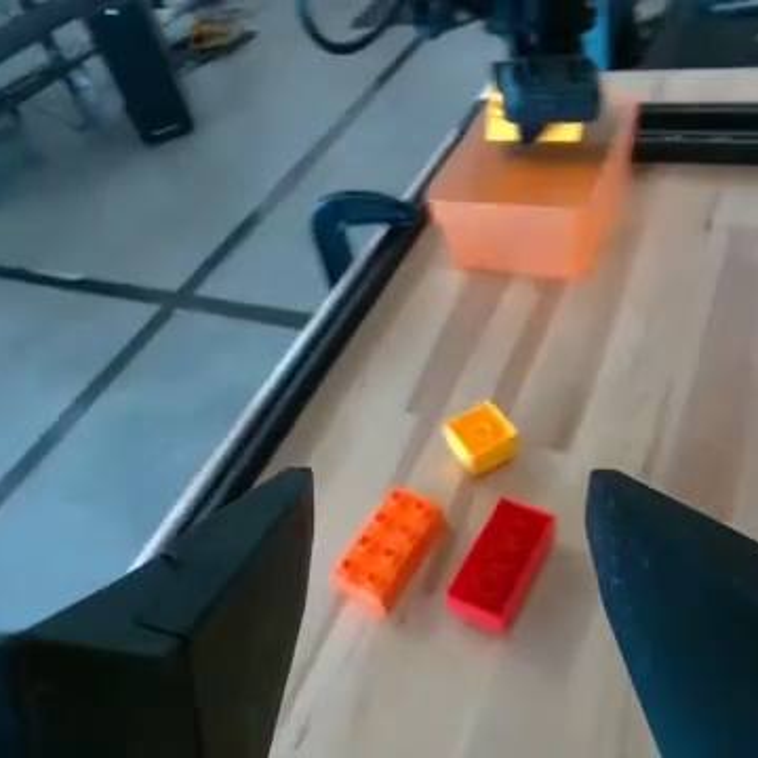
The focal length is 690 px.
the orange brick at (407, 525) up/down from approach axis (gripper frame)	down 14 centimetres
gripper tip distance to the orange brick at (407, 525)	27 centimetres
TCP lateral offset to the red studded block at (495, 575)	right 4 centimetres
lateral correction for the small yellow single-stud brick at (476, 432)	right
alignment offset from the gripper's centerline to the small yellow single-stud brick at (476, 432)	right 3 centimetres / down 11 centimetres
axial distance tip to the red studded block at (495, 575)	19 centimetres
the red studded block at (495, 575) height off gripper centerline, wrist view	down 15 centimetres
